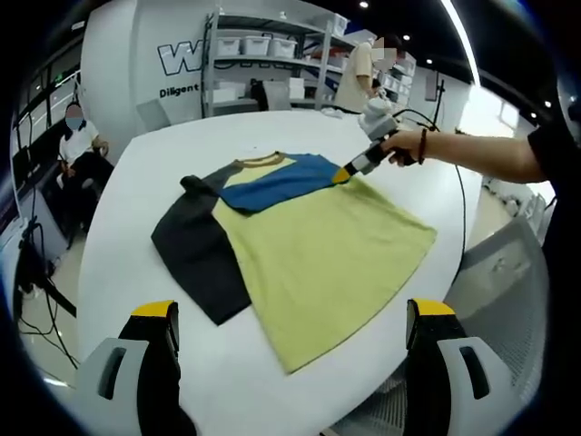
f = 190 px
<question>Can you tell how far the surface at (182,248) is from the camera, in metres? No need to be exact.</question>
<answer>0.23 metres</answer>
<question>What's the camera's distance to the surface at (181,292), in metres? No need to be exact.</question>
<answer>0.20 metres</answer>
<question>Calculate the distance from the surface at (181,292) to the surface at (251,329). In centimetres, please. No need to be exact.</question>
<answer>10 centimetres</answer>
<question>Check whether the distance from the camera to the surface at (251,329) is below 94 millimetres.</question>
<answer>no</answer>
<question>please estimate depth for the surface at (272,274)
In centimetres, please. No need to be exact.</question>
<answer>23 centimetres</answer>
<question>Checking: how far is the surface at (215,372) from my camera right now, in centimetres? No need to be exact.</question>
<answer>13 centimetres</answer>
